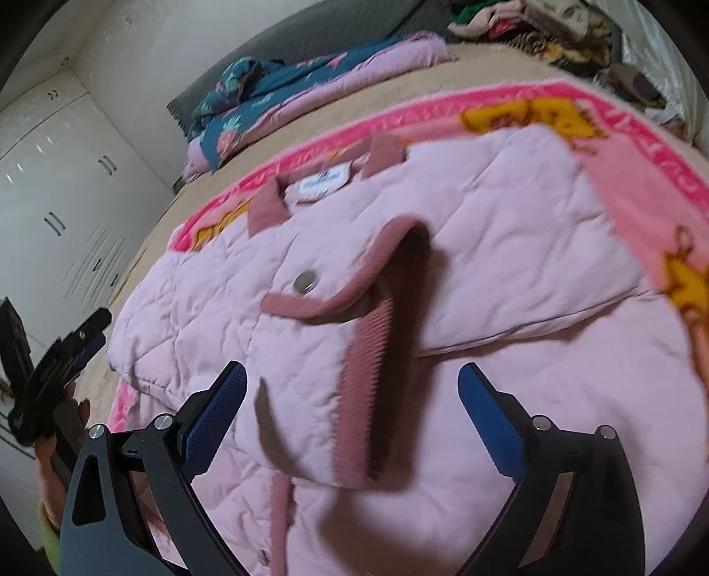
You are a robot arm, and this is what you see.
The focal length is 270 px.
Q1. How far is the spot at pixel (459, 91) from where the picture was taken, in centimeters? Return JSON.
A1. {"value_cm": 44.3}

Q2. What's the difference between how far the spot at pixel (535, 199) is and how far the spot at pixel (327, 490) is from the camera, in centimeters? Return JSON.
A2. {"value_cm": 2.2}

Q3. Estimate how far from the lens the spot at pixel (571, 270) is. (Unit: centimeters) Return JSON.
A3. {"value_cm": 11.4}

